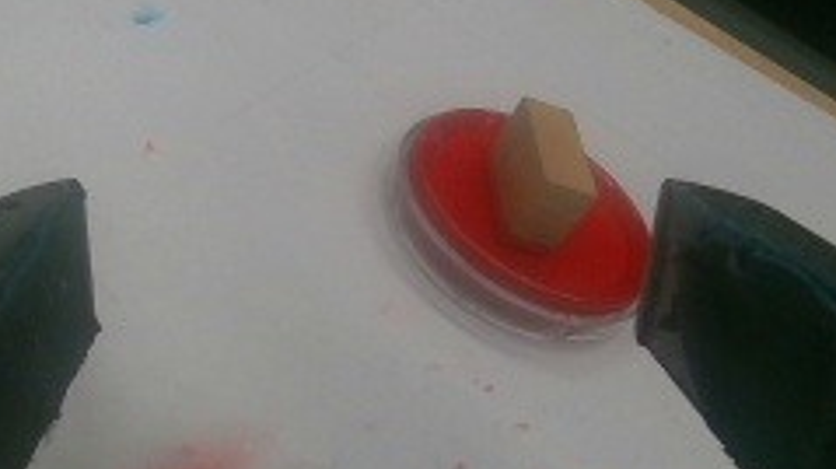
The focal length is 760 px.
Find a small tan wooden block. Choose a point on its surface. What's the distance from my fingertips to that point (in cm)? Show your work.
Where the fingertips would meet: pixel (366, 246), depth ~ 11.2 cm
Small tan wooden block: pixel (540, 173), depth ~ 18.6 cm
Forward = object depth - fingertip depth = 18.6 - 11.2 = 7.4 cm
Right of the fingertips ~ 4.8 cm
Down from the fingertips ~ -1.4 cm
Distance = sqrt(forward**2 + right**2 + down**2) = sqrt(7.4**2 + 4.8**2 + (-1.4)**2) = 8.9 cm
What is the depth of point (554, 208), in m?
0.19
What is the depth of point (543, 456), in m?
0.17
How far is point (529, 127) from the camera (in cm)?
19.9
